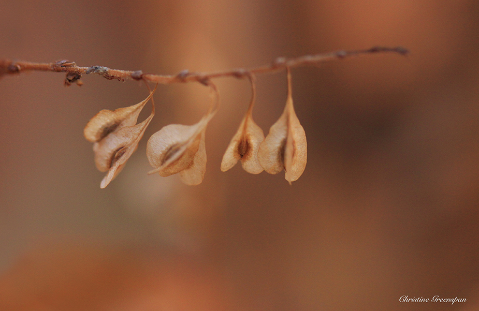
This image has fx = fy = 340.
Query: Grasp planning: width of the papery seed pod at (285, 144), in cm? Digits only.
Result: 0.9
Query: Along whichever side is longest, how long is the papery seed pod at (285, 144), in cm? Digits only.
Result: 2.3
